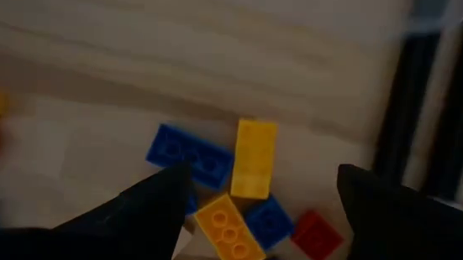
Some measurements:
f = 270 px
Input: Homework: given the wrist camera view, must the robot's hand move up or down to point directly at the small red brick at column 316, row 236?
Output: It has to go down to point at the small red brick at column 316, row 236.
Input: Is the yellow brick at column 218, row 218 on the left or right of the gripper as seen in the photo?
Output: It's left for the yellow brick at column 218, row 218.
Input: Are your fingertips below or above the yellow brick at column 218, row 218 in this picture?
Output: In the picture, the fingertips are above the yellow brick at column 218, row 218.
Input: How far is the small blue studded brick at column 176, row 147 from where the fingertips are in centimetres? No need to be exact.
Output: Around 13cm, I'd say.
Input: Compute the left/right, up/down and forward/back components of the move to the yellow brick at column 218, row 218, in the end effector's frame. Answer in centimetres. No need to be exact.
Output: Measured from the fingertips in the end effector's frame, the yellow brick at column 218, row 218 lies 3cm to the left, 10cm down and 9cm forward.
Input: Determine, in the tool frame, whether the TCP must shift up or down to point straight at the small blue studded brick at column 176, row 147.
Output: In the gripper's frame, the vertical direction toward the small blue studded brick at column 176, row 147 is down.
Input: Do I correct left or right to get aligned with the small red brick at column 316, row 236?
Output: It's right for the small red brick at column 316, row 236.
